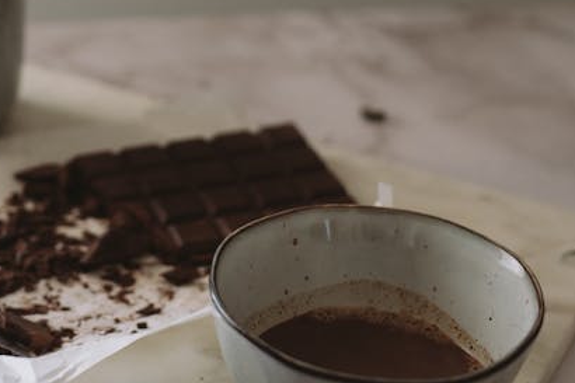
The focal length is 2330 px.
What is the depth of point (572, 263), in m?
0.938
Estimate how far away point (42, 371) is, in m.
0.847
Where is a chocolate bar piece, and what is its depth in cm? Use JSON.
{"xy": [154, 201], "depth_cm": 96.0}
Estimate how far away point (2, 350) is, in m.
0.868
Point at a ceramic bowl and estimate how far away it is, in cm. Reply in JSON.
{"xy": [387, 286], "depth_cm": 85.7}
